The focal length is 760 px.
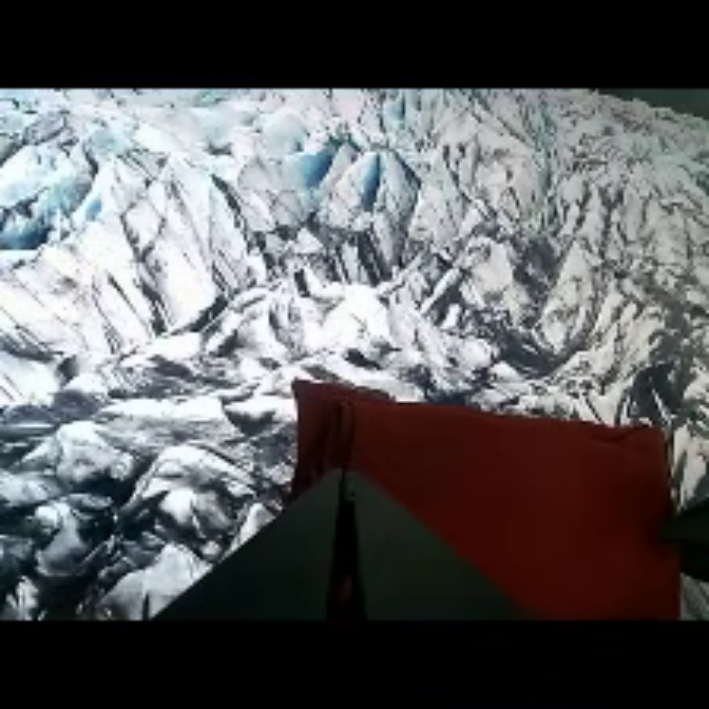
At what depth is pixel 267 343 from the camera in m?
0.528

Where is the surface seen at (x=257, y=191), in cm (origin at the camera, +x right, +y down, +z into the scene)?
(-5.3, -12.6, 54.5)

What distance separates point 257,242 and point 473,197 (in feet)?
0.662

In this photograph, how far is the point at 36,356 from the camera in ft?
1.507

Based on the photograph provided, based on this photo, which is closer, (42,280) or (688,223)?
(42,280)

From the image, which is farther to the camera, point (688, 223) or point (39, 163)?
point (688, 223)

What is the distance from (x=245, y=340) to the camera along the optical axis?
521 millimetres

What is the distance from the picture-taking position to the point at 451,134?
2.087 feet

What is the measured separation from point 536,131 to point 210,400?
0.396m

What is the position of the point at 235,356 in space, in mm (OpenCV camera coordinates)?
(-65, -8, 516)

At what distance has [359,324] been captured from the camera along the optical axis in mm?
564

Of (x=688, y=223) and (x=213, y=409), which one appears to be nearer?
(x=213, y=409)

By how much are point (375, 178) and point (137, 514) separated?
0.309 metres

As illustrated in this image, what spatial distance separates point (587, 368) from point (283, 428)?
28.9 centimetres

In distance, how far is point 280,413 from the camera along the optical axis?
52.4 centimetres

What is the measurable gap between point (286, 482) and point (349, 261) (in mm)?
172

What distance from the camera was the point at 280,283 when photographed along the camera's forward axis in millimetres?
540

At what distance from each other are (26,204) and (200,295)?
121mm

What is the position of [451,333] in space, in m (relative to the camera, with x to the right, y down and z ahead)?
(0.094, -0.027, 0.599)

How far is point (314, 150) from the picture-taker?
1.878 feet

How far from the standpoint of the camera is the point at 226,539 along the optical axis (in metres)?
0.490
